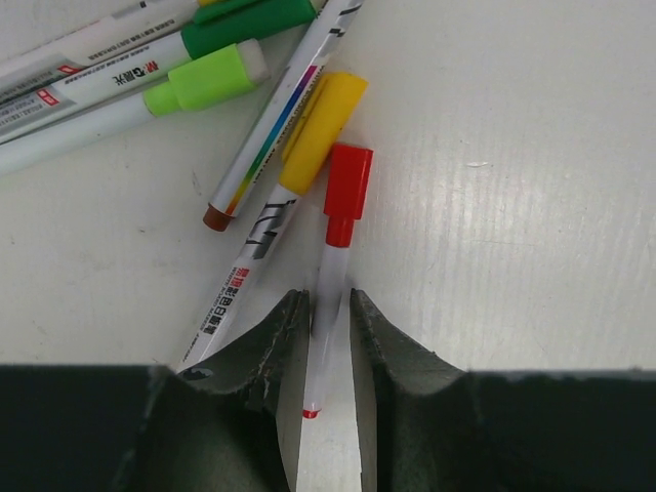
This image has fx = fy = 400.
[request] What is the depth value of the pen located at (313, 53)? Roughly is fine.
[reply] 12 cm
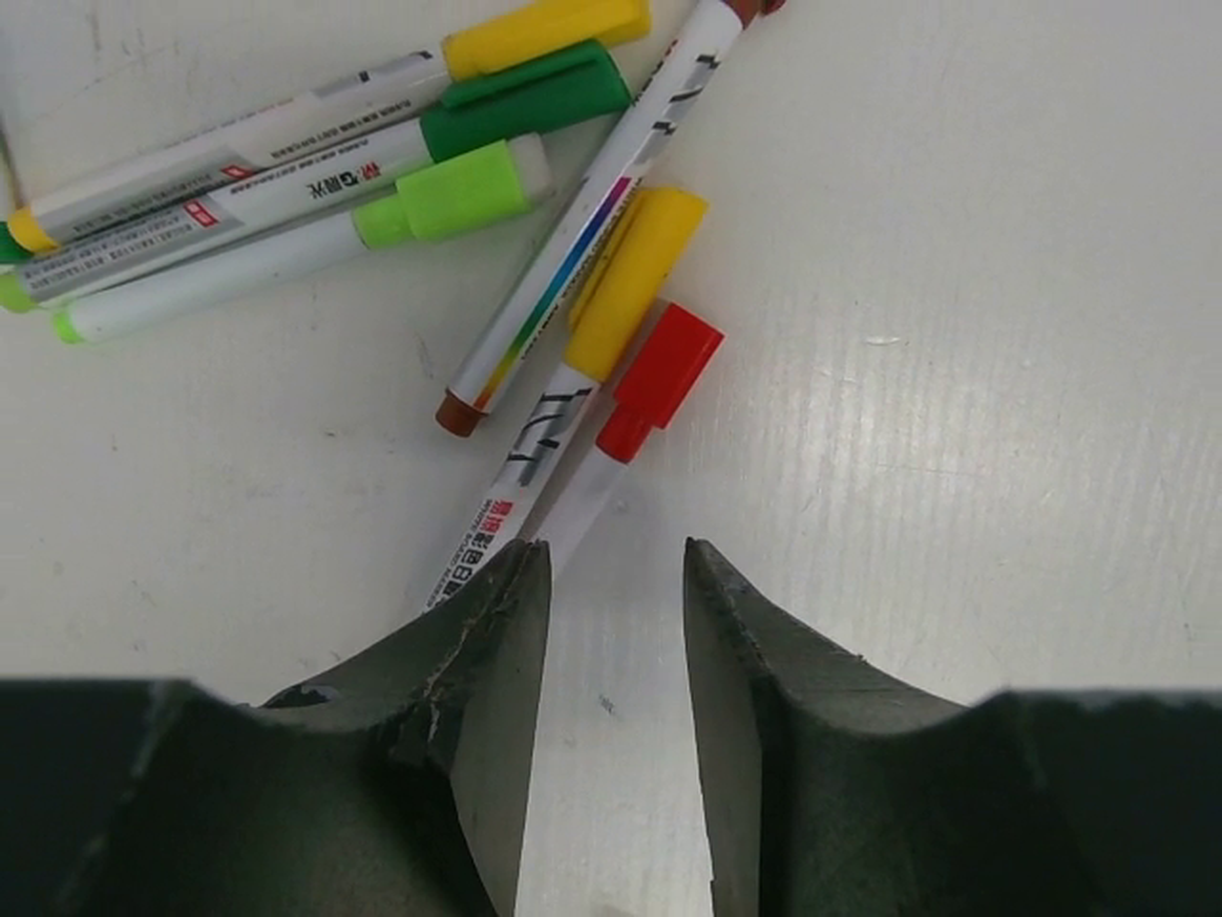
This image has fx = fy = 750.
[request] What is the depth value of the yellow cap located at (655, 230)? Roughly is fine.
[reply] 15 cm
